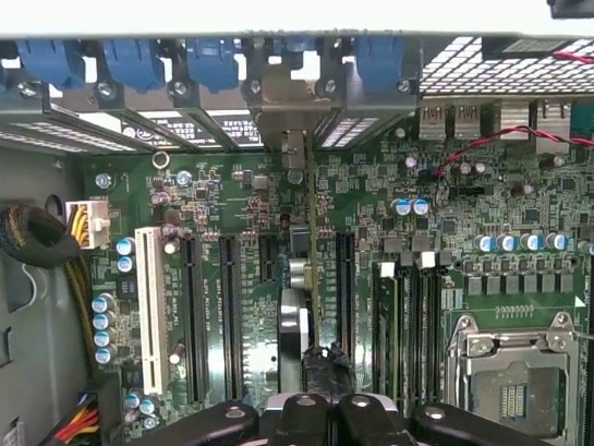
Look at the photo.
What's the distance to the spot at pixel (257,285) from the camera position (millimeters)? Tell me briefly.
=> From the lens, the spot at pixel (257,285) is about 232mm away.
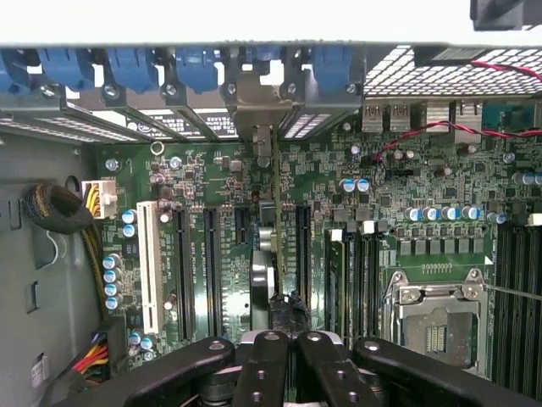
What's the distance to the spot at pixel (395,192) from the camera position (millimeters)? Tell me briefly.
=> From the lens, the spot at pixel (395,192) is about 229mm away.
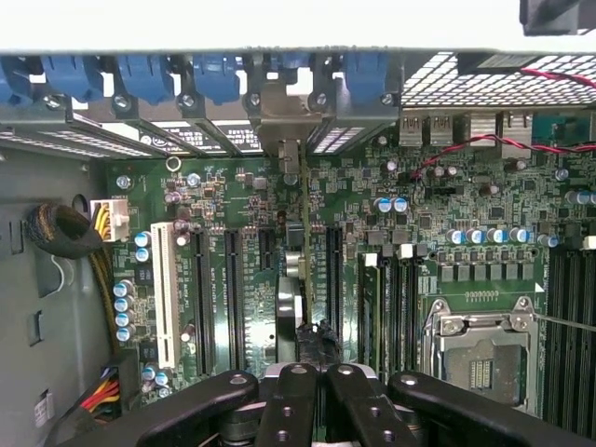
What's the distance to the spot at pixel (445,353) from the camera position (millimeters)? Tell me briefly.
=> From the lens, the spot at pixel (445,353) is about 234mm away.
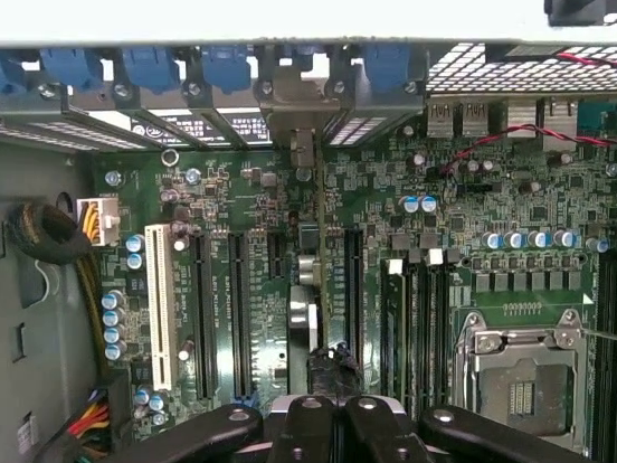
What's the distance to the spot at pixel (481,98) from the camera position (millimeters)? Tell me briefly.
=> From the lens, the spot at pixel (481,98) is about 206mm away.
